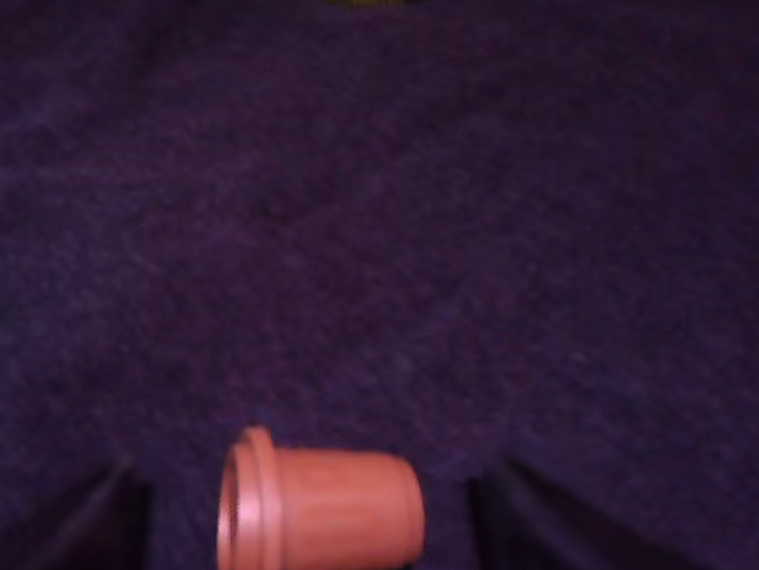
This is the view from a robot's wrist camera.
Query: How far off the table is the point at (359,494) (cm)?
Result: 2 centimeters
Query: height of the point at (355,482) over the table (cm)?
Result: 2 centimeters
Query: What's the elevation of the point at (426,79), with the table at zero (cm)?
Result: 0 centimeters
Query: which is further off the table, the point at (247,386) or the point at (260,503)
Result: The point at (260,503)
